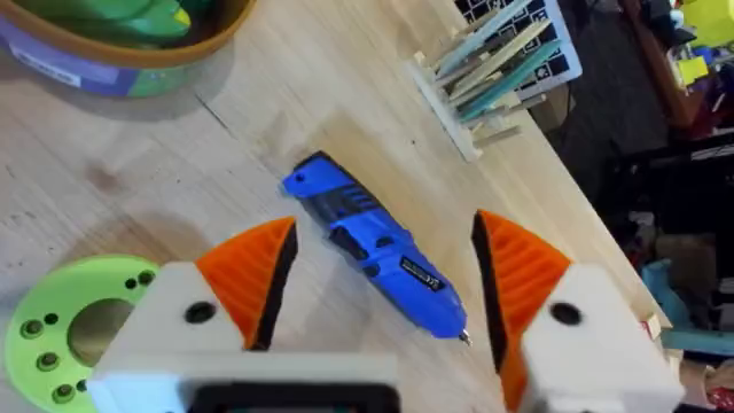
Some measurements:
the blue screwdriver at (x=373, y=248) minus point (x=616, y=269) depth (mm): -268
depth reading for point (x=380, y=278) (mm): 332
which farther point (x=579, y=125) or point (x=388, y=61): point (x=579, y=125)
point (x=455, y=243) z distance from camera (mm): 427
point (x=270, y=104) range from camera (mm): 335
